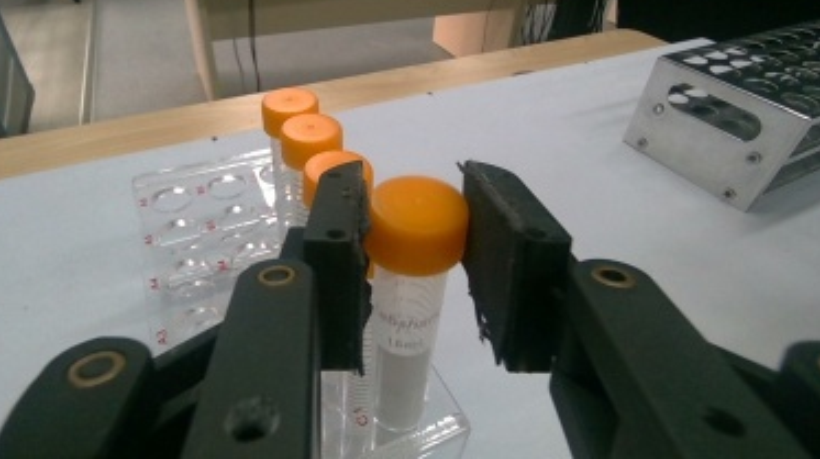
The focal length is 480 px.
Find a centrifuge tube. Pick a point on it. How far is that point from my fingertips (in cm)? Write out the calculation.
Where the fingertips would meet: pixel (406, 203), depth: about 11.2 cm
Centrifuge tube: pixel (414, 240), depth: about 9.7 cm
Forward = object depth - fingertip depth = 9.7 - 11.2 = -1.5 cm
Right of the fingertips: about 0.0 cm
Down from the fingertips: about 0.7 cm
Total distance = sqrt(forward^2 + right^2 + down^2) = sqrt((-1.5)^2 + 0.0^2 + 0.7^2) = 1.7 cm
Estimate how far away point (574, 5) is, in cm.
142.5
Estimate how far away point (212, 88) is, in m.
1.62
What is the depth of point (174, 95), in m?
1.91
